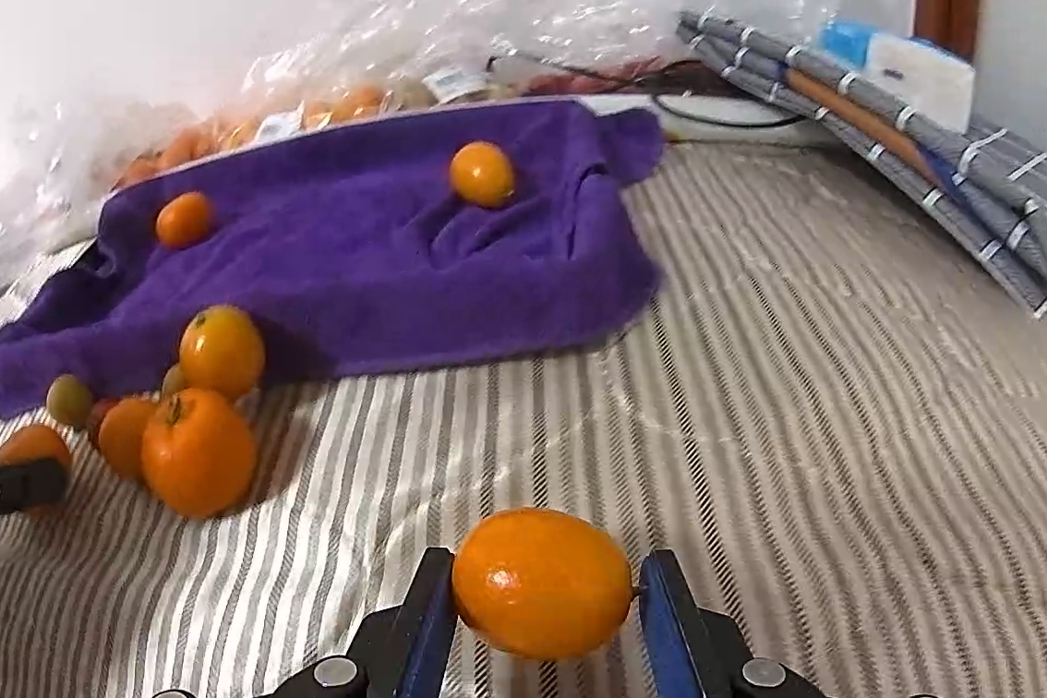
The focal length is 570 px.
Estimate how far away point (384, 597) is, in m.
0.147
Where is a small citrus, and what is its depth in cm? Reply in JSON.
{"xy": [541, 583], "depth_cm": 10.0}
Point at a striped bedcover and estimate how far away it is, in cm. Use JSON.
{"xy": [862, 439], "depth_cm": 17.0}
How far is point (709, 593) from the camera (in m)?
0.141
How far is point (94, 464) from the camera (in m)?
0.191
